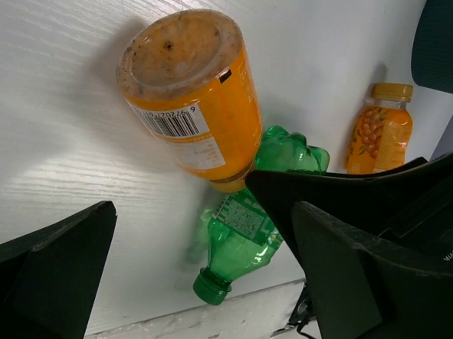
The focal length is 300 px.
Is the gap between the gripper fingertips and the orange-capped bottle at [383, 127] larger than 20 inches, measured in a straight line?
1. Yes 2. No
Answer:
2
Does the distance from the fingertips to the yellow cap at [383, 91], in a straight line, come to more than 9 inches?
1. No 2. Yes
Answer:
2
